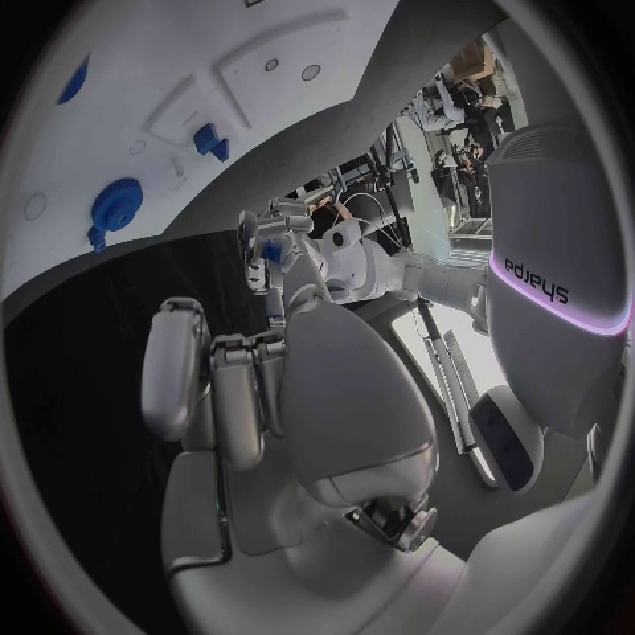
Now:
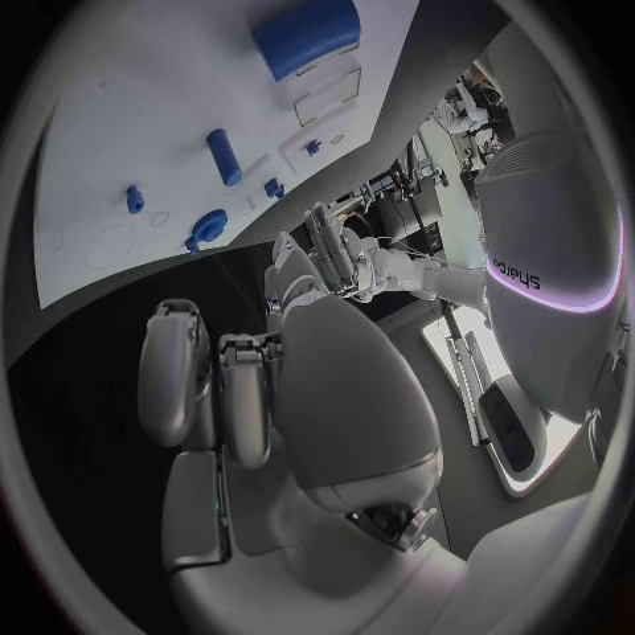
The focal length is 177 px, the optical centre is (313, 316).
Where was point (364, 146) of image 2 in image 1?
[345, 105]
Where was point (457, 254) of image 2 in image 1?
[424, 249]
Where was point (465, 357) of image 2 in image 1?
[445, 359]
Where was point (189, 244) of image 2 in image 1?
[92, 236]
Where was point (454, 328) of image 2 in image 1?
[432, 328]
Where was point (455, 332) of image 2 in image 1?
[433, 332]
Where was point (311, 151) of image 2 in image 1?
[270, 79]
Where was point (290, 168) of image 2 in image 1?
[236, 111]
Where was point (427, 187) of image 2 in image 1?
[400, 180]
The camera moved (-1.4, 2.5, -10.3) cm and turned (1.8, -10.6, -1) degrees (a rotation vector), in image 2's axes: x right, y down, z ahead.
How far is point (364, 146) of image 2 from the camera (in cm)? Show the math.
In image 1: (345, 105)
Lens distortion: too large to triangulate
Estimated depth ≈ 32.5 cm
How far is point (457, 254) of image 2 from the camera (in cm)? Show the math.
In image 1: (424, 249)
Lens distortion: too large to triangulate
Estimated depth ≈ 357.2 cm
